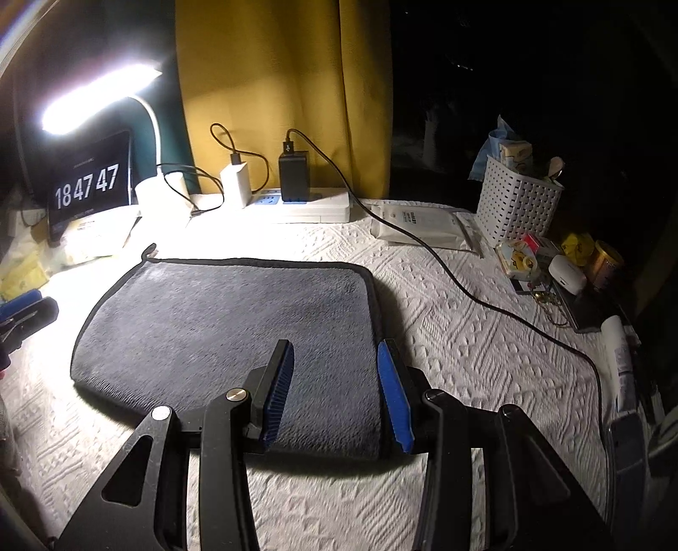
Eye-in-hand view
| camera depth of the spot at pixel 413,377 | 89 millimetres. |
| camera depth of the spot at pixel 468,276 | 276 millimetres. |
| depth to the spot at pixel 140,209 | 341 millimetres. |
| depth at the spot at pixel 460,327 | 222 millimetres. |
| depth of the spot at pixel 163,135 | 334 millimetres. |
